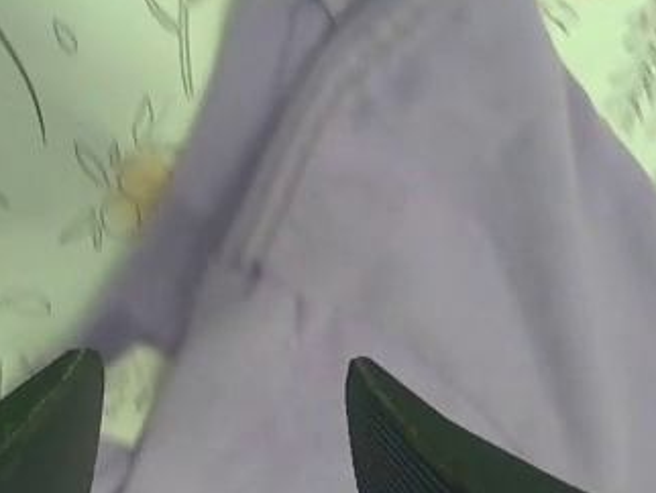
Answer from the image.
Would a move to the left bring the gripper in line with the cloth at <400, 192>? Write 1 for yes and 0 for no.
0
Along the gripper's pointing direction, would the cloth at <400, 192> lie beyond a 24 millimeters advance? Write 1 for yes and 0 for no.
1
